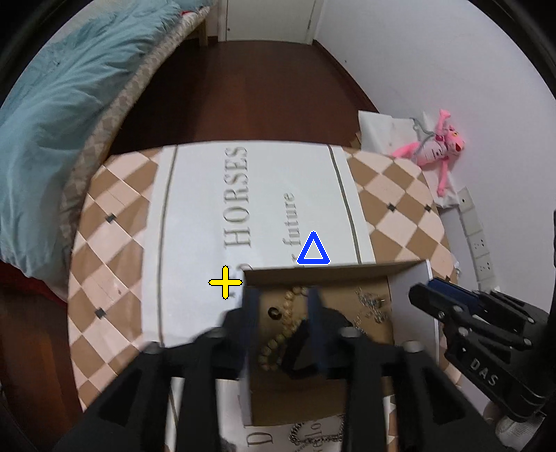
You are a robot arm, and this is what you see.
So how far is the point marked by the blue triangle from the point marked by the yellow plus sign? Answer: 10.4 centimetres
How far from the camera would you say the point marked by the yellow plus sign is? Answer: 20.9 centimetres
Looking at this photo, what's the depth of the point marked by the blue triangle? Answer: 23.7 centimetres
